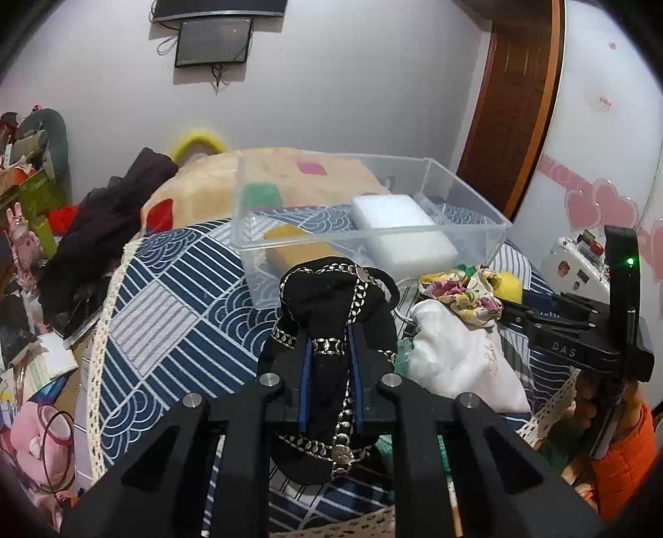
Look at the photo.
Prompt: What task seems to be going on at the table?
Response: Sorting or tidying small household items

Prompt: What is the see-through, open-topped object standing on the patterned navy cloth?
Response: A clear plastic bin

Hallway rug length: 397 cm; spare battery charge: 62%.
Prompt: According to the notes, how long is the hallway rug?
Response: The hallway rug is 397 cm long.

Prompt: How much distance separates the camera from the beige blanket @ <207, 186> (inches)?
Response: Estimated at 19.6 in.

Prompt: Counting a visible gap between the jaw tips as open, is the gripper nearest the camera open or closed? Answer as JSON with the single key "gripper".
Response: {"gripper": "open"}

